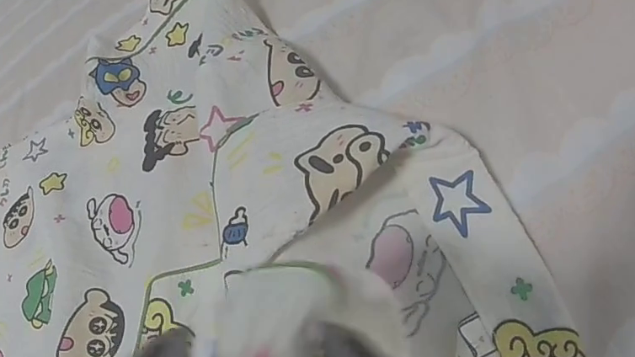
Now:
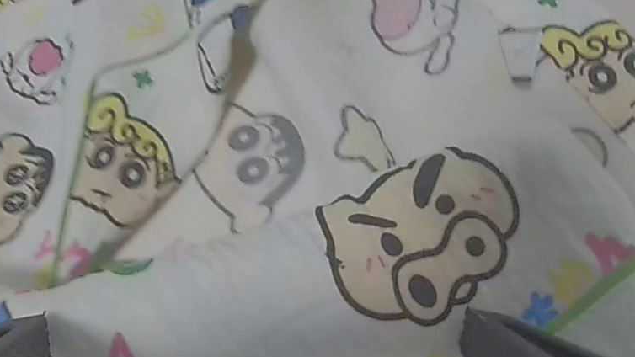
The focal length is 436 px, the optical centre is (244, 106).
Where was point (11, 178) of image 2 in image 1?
[94, 328]
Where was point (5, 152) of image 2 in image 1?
[90, 305]
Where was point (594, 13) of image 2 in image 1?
[556, 315]
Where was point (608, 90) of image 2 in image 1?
out of view
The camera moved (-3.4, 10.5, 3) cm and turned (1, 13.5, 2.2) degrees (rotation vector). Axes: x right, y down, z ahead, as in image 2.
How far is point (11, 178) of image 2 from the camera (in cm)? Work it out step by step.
Match in image 1: (94, 328)
Lens distortion: too large to triangulate
Estimated depth ≈ 17.2 cm
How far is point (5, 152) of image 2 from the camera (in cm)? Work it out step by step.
Match in image 1: (90, 305)
Lens distortion: too large to triangulate
Estimated depth ≈ 17.9 cm
